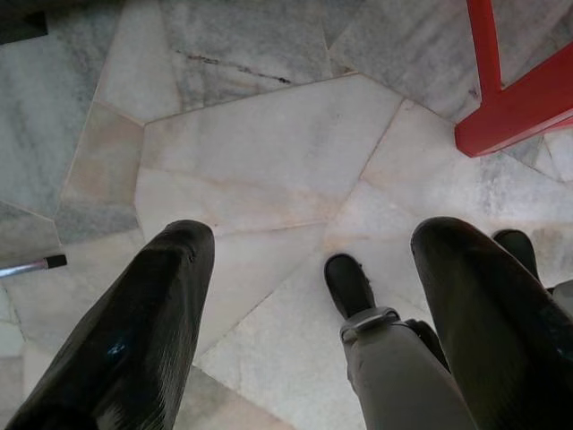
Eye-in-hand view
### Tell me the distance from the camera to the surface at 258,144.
approximately 665mm

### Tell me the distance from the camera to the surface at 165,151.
approximately 680mm

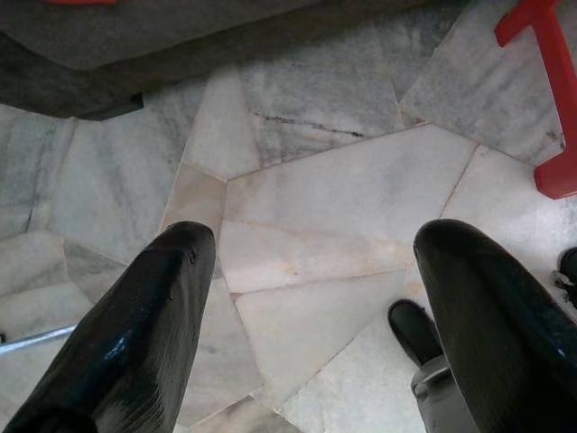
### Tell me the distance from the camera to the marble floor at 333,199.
approximately 699mm

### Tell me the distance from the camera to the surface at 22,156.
approximately 881mm

